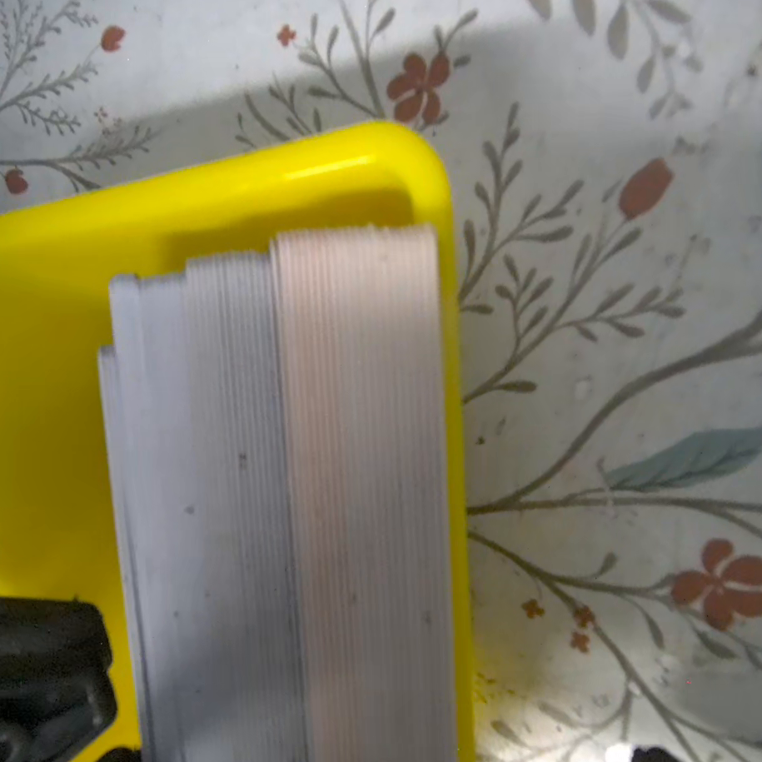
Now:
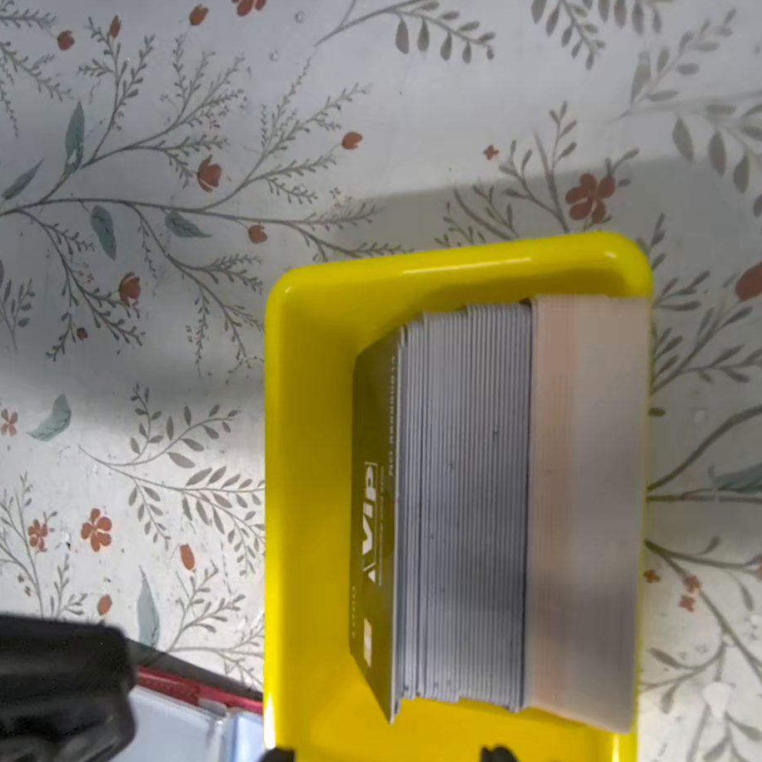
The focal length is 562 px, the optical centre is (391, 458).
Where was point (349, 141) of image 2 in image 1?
[109, 40]
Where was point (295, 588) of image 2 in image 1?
hidden
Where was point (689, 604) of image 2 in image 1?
[582, 643]
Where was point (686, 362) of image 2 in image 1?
[559, 314]
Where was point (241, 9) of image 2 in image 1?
out of view
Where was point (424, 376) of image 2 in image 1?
[143, 369]
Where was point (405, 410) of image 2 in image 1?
[123, 424]
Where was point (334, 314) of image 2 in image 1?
[62, 283]
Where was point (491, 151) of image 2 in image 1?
[287, 34]
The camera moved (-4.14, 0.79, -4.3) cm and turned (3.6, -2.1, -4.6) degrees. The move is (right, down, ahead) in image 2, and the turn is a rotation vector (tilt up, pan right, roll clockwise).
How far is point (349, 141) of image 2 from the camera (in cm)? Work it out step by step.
In image 1: (109, 40)
Lens distortion: small, but non-square pixels can throw off triangulation
Depth ≈ 18.6 cm
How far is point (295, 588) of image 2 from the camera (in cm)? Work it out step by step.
In image 1: hidden, so can't triangulate
Depth ≈ 15.6 cm
